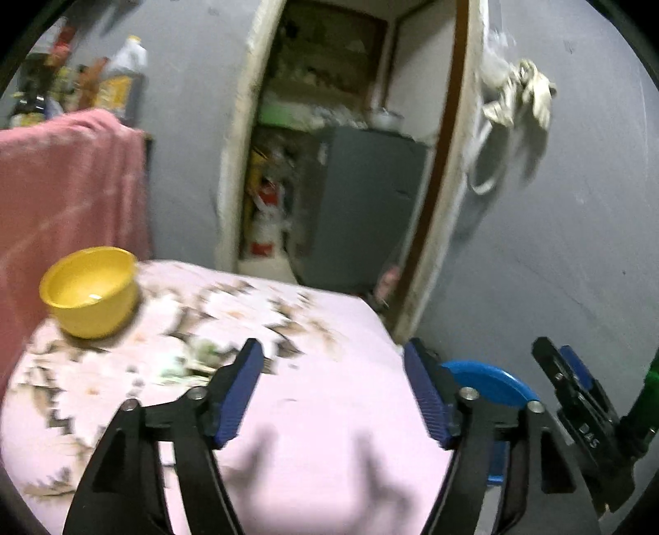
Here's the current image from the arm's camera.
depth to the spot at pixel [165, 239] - 58.3 centimeters
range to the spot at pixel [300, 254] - 132.8 centimeters
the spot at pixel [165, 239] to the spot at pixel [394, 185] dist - 96.1 centimeters
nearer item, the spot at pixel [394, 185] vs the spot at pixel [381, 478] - the spot at pixel [381, 478]
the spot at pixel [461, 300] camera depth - 87.0 centimeters
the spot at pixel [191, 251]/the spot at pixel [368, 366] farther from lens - the spot at pixel [191, 251]
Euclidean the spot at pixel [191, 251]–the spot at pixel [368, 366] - 59.6 centimeters
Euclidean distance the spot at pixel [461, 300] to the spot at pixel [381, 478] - 86.2 centimeters
